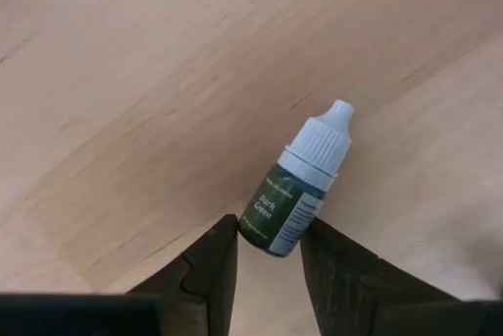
need width of the dark food coloring bottle
Answer:
0.7 inches
real length of the dark food coloring bottle?
Answer:
2.0 inches
How far off is the dark food coloring bottle from whoever took this picture?
Answer:
3.6 inches
